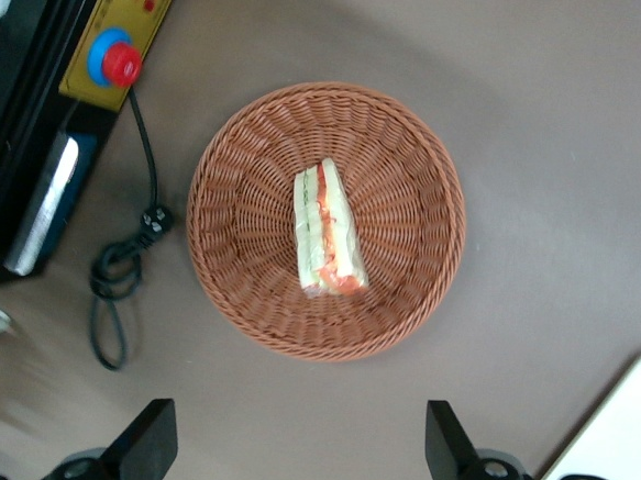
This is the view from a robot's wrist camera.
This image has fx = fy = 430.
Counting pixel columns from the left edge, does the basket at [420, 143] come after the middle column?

Yes

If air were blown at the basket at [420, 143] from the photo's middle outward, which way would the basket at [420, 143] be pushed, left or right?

Right

